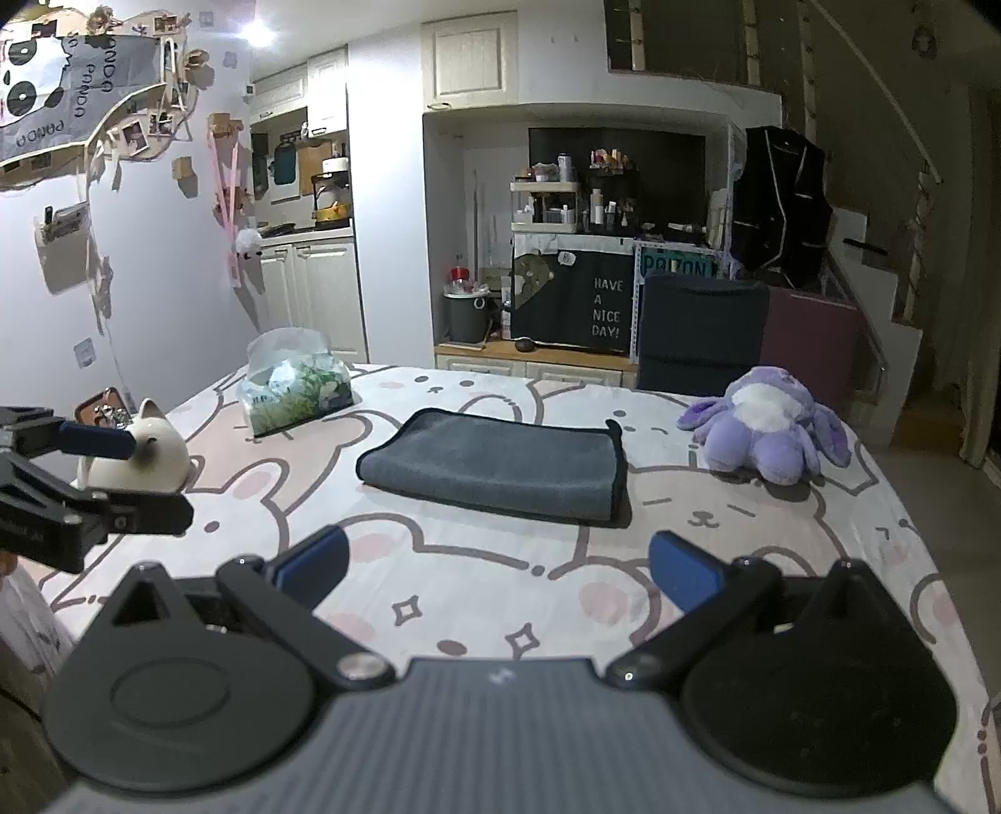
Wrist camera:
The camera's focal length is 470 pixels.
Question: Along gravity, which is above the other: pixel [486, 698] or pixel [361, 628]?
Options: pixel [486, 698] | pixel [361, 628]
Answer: pixel [486, 698]

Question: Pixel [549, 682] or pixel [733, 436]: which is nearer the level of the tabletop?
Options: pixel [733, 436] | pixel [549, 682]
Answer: pixel [733, 436]

